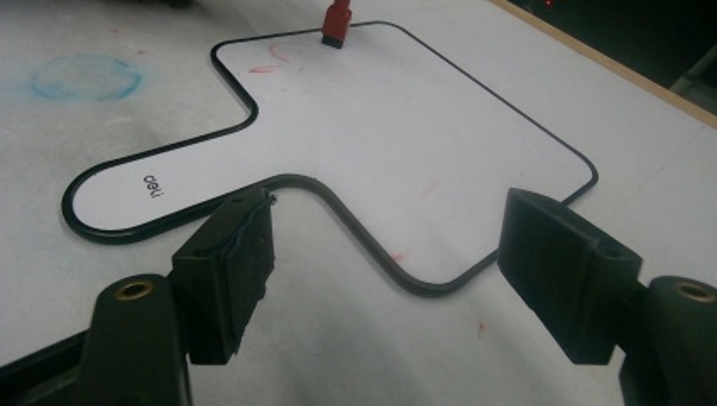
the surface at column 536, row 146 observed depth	22.2 cm
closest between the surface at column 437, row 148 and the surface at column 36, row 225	the surface at column 36, row 225
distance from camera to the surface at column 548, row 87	29.1 cm
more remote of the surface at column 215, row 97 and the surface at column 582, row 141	the surface at column 582, row 141
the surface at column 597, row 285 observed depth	6.9 cm
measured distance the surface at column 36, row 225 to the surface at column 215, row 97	10.2 cm
